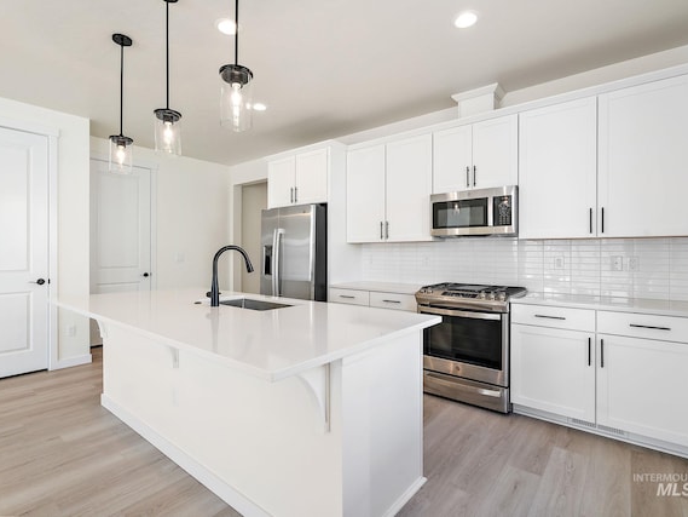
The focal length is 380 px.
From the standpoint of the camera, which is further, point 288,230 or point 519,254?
point 288,230

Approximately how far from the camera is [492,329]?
9.36 ft

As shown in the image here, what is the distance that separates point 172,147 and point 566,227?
110 inches

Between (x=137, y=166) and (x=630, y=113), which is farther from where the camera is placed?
(x=137, y=166)

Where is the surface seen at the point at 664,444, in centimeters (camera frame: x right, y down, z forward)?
(191, 111, 231)

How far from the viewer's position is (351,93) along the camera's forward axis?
335 centimetres

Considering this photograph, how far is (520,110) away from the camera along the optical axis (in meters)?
2.97

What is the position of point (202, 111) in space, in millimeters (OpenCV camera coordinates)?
(-1411, -1456, 3722)

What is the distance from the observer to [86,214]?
3.96m

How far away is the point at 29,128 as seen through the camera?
3559mm

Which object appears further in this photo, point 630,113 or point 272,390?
point 630,113

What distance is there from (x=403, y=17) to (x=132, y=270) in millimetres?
4398

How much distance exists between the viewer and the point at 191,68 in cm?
285

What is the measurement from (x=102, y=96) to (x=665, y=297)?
4.81m

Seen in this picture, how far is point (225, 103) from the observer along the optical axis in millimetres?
1894

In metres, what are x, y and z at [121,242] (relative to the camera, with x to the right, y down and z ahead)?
(-2.88, -0.20, 4.80)

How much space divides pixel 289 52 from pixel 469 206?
1.85 metres

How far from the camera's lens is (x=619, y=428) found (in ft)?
7.93

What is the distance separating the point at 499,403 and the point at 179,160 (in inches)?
197

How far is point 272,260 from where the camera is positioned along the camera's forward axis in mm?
4276

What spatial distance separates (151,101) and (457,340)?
3.46 m

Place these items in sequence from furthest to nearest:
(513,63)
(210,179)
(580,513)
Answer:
(210,179), (513,63), (580,513)

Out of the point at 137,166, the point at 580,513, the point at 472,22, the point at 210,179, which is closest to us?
the point at 580,513
